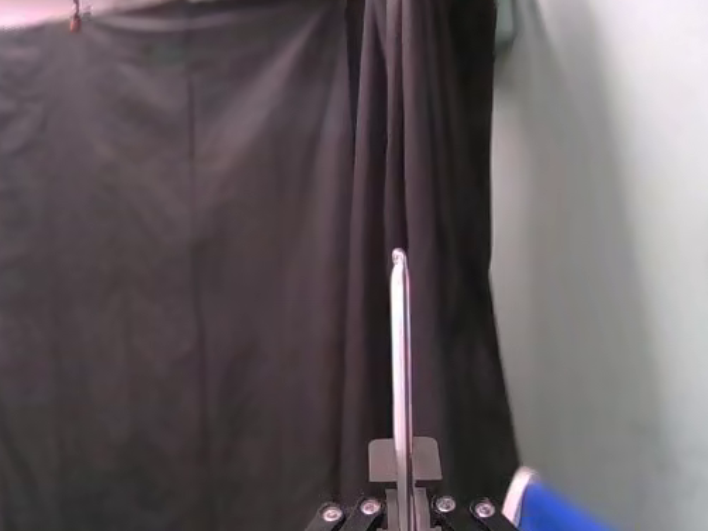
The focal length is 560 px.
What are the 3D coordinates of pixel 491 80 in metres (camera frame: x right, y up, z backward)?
(0.290, 0.391, -1.156)

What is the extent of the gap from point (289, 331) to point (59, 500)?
67.5 centimetres

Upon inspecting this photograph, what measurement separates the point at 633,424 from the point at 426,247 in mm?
463

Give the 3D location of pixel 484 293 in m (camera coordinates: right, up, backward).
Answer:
(0.248, -0.053, -1.050)

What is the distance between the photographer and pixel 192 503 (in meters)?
1.242

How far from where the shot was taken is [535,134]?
120.8 cm

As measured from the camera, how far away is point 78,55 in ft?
4.543

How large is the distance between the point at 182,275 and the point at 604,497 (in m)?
0.982

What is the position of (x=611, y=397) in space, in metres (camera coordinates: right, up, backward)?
(0.464, -0.239, -0.989)

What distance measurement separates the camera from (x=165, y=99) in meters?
1.320

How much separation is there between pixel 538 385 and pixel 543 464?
0.175m

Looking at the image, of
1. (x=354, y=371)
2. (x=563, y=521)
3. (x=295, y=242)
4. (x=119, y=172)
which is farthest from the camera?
(x=119, y=172)

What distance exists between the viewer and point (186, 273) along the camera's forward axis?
4.184 ft

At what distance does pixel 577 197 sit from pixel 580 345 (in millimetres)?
290

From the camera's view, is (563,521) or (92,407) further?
(92,407)

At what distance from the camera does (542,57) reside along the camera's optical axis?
116.7 cm

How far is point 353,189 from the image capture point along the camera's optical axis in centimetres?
112.5

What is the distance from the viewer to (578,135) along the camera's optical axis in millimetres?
1052

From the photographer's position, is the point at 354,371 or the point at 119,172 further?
the point at 119,172

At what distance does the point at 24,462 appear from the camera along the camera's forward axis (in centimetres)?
131.5

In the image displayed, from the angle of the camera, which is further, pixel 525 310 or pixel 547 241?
pixel 525 310

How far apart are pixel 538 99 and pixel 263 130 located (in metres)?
0.615

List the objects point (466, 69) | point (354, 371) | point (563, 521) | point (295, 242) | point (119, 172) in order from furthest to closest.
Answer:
point (119, 172) > point (295, 242) > point (466, 69) > point (354, 371) > point (563, 521)
